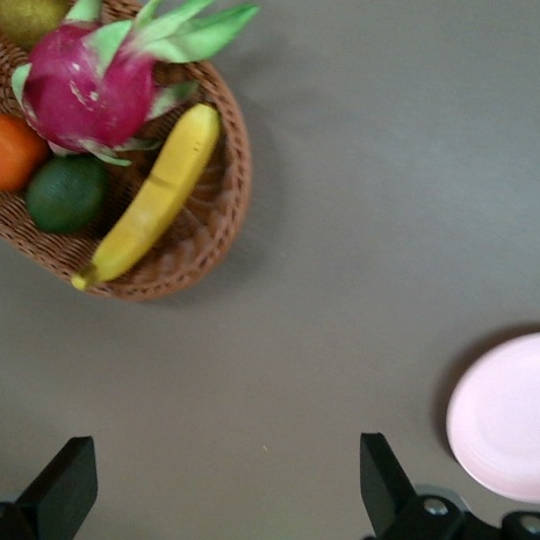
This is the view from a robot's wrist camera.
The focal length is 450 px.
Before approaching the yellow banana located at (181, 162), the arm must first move 5.3 cm left and 13.5 cm up.
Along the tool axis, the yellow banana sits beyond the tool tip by 24.3 cm.
